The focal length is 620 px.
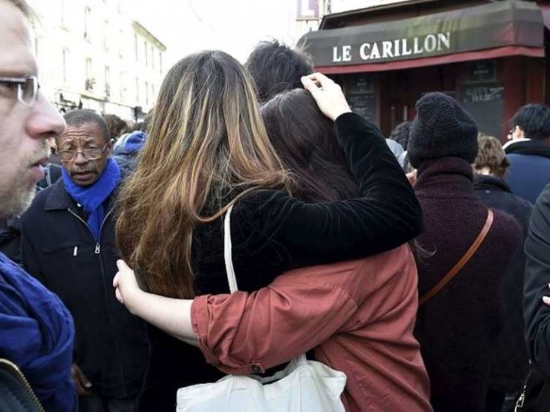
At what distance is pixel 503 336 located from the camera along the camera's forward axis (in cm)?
343

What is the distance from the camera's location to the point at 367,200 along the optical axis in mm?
1732

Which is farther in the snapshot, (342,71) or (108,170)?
(342,71)

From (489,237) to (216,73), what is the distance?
1524 millimetres

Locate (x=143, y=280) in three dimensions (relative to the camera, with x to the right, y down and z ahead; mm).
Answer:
(-406, 232, 1905)

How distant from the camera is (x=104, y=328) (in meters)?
3.11

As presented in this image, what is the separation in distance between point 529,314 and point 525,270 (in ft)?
0.64

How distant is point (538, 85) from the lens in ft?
25.9

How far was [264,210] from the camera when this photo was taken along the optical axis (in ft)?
5.46

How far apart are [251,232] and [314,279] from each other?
21 cm

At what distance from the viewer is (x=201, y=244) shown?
5.61 ft

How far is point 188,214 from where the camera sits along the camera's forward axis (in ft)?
5.61

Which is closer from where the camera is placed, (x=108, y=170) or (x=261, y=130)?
(x=261, y=130)

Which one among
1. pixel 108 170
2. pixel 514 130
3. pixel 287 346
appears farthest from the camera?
pixel 514 130

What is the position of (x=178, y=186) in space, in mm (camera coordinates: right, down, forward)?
(-275, -56, 1753)

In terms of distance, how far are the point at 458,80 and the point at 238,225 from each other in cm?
751

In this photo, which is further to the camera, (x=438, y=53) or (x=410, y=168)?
(x=438, y=53)

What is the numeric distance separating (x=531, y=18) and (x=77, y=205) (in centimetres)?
567

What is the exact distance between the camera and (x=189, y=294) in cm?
179

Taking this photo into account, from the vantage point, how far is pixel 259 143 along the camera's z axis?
1.81 m

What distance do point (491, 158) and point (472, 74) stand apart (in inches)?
182

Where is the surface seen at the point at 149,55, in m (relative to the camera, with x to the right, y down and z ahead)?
(-10.09, -12.15, 49.80)

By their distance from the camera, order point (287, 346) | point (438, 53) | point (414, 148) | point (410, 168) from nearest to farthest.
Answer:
point (287, 346) < point (414, 148) < point (410, 168) < point (438, 53)
